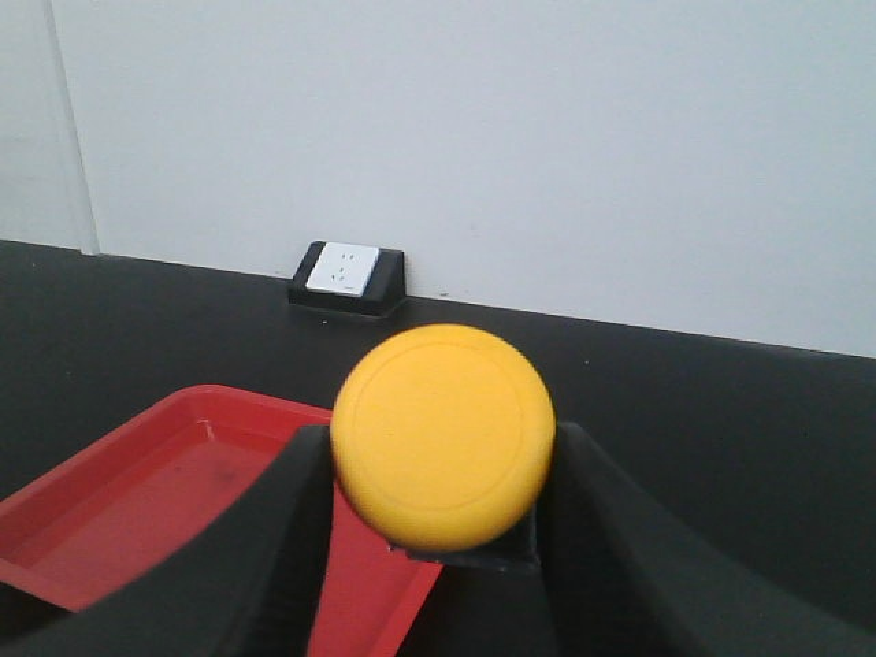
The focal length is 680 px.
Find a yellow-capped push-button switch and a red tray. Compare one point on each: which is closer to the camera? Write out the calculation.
Yellow-capped push-button switch: at (442, 420), depth ~ 11.0 cm
Red tray: at (104, 516), depth ~ 54.3 cm
Depths: 11.0 < 54.3
Closer: yellow-capped push-button switch
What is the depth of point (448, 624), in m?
0.441
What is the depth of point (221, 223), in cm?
106.3
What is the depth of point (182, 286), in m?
1.023
